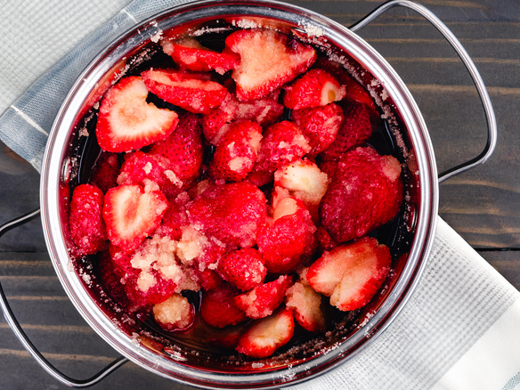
### Between the red strawberry at pixel [361, 194] and the strawberry flesh at pixel [266, 60], what's the distance? Use meters. Tell me briefly.
About 0.078 meters.

### width of the red strawberry at pixel [361, 194]? Use meters. Tell me briefly.
The red strawberry at pixel [361, 194]: about 0.035 meters.

### Teleop here, how wide is the strawberry flesh at pixel [266, 60] so I can set the jaws? Use meters. Tell me briefly.
Something like 0.040 meters.

